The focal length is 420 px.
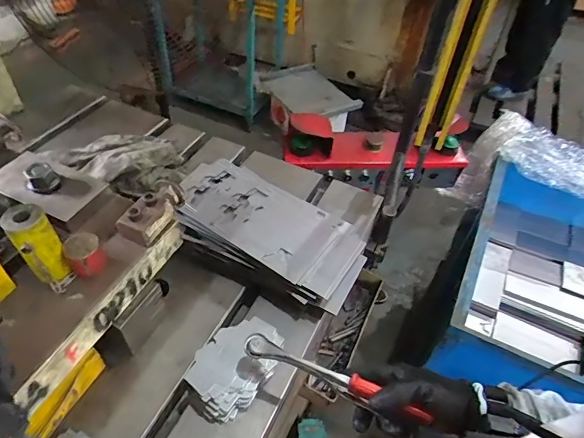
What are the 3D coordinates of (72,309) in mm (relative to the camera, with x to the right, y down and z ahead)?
(-249, 102, 471)

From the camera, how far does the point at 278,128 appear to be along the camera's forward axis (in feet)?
9.367

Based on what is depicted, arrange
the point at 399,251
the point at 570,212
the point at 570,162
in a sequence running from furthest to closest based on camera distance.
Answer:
the point at 399,251 > the point at 570,212 > the point at 570,162

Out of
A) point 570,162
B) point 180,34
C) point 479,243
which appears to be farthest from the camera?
point 180,34

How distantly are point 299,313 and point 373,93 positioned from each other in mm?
2450

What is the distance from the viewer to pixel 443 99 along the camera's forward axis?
0.707m

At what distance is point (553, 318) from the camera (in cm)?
136.1

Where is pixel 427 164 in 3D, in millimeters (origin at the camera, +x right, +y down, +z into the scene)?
(425, -172, 1306)

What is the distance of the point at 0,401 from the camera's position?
33.5cm

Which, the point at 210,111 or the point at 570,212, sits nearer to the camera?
the point at 570,212

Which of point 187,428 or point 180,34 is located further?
point 180,34

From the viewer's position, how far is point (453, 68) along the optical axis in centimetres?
63.9

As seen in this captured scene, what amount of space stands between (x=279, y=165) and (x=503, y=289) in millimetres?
991

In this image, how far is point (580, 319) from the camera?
4.399ft

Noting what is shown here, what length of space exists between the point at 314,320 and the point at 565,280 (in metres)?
1.237

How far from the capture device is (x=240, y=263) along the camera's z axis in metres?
0.634

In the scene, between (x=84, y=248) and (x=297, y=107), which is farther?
(x=297, y=107)

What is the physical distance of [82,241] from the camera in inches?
18.98

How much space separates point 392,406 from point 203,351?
24.3 centimetres

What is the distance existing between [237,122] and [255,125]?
0.413 ft

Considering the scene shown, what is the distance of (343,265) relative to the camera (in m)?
0.634

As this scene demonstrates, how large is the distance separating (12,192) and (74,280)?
0.573 feet

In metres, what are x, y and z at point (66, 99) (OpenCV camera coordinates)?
(-0.521, -0.276, 0.962)
